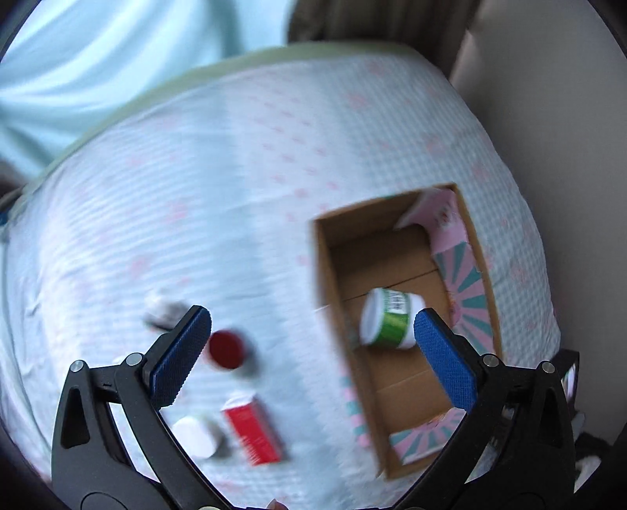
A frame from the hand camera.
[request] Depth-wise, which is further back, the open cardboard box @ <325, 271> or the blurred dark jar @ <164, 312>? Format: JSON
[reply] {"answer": "blurred dark jar"}
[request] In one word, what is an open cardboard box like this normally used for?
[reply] Storage
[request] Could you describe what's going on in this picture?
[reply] A black gripper with blue pads is reaching over a bed covered in a pale, patterned sheet. An open cardboard box holds a white container with a green label, between the gripper's fingers. A few other small items, including red and white ones, lie on the sheet outside the box.
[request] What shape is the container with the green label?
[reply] Roughly cylindrical
